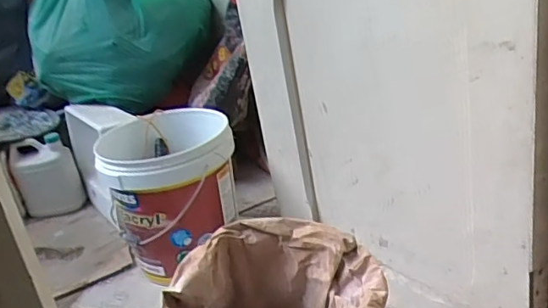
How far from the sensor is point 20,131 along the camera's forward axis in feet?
5.86

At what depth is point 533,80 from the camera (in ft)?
2.23

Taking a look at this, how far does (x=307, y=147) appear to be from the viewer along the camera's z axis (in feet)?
3.62

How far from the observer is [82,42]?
1637 mm

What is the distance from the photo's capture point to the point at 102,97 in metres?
1.75

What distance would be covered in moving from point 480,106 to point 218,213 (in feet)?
2.35

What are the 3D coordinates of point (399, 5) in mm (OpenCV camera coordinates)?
(187, -221, 803)

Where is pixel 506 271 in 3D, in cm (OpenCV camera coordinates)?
(34.8, 17.7, 80.8)

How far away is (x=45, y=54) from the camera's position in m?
1.72

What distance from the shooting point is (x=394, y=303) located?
3.584 ft

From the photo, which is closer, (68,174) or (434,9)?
(434,9)

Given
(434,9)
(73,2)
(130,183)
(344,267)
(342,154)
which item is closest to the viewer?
(344,267)

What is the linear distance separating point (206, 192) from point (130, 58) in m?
0.68

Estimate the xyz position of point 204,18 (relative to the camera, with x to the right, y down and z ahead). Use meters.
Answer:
(-0.237, -0.462, 1.838)

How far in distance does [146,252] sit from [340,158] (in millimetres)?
538

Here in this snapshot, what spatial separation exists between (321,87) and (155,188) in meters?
0.42

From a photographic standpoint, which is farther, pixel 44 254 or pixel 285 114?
pixel 44 254

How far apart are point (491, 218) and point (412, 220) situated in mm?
181

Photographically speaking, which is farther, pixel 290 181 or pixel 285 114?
pixel 290 181

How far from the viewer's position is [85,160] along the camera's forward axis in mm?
1705

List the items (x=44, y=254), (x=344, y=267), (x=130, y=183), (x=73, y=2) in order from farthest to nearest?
(x=73, y=2) → (x=44, y=254) → (x=130, y=183) → (x=344, y=267)

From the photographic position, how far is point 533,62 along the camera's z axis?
26.71 inches

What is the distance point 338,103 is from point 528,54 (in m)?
0.40
